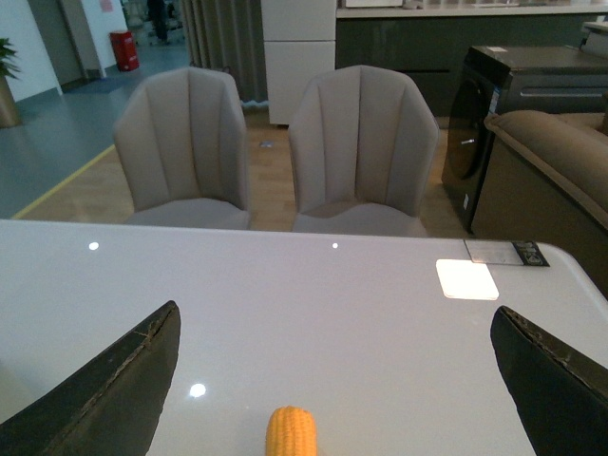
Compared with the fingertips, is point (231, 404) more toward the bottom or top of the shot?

Point (231, 404) is closer to the bottom edge than the fingertips.

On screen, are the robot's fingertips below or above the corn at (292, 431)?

In the picture, the robot's fingertips are above the corn at (292, 431).

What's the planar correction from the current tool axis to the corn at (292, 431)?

It's 0.8 inches left and 10.7 inches down in the gripper's frame.

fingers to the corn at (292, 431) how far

About 12.1 inches from the corn at (292, 431).

